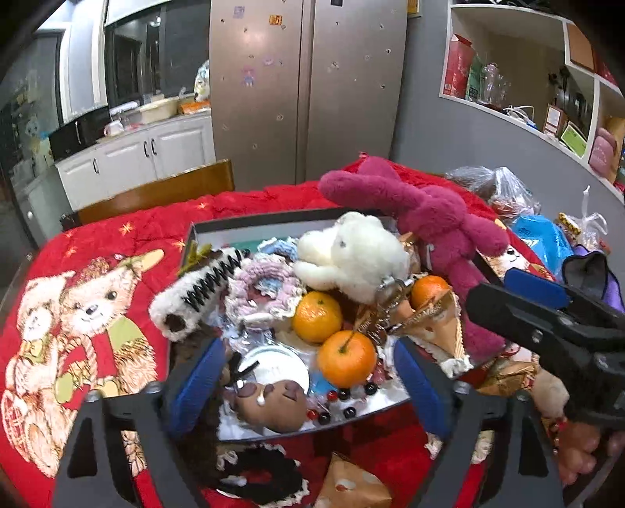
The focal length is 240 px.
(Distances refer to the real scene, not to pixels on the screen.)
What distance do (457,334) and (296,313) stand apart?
126mm

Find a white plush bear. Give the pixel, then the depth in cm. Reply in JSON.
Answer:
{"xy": [352, 257], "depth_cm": 14.9}

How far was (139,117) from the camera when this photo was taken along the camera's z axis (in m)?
1.094

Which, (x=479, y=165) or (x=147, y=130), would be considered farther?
(x=147, y=130)

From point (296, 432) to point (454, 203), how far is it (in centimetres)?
22.1

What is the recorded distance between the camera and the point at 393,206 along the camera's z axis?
0.755ft

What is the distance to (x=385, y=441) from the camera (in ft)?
0.439

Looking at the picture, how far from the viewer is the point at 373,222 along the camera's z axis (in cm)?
16.0

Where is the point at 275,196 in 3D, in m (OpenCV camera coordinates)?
(-0.050, -0.113, 0.358)

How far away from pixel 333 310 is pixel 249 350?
68mm

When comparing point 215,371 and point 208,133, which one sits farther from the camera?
point 208,133

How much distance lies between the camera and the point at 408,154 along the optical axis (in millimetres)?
1068

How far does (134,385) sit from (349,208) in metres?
0.290

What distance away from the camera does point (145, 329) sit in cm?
18.6

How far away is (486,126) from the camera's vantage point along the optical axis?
0.572 metres

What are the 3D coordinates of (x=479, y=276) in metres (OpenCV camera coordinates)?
(0.194, 0.008, 0.221)

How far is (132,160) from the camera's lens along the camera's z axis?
1143 millimetres

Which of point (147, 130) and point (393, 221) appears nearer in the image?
point (393, 221)

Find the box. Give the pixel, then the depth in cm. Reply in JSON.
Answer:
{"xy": [203, 228], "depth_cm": 24.4}
